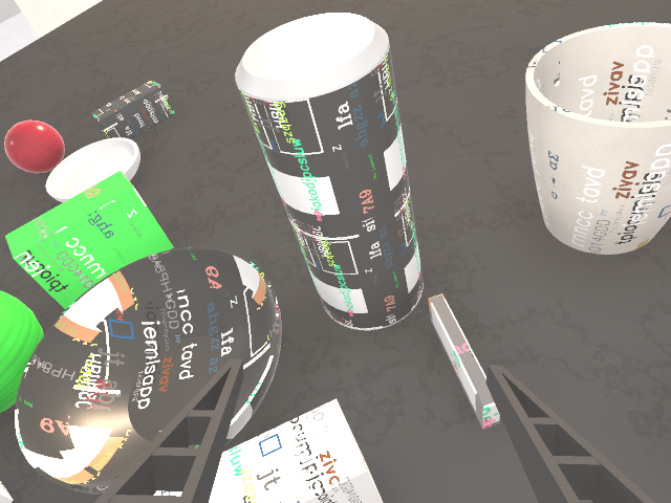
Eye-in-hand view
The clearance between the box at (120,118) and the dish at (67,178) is 0.5cm.
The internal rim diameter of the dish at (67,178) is 6.9cm.
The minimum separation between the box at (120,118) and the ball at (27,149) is 2.9cm.
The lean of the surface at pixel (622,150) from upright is 4°.
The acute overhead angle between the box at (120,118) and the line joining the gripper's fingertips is 41°.
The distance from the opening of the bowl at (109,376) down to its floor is 3.5cm.
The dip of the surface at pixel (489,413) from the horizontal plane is 90°.
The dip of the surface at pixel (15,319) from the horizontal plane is 74°.
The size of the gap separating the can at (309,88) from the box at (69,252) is 11.1cm.
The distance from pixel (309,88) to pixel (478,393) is 12.7cm.
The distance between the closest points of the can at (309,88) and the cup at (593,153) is 5.8cm.
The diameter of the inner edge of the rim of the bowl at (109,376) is 11.5cm.
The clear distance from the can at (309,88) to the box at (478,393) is 0.9cm.
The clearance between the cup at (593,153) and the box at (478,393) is 6.9cm.
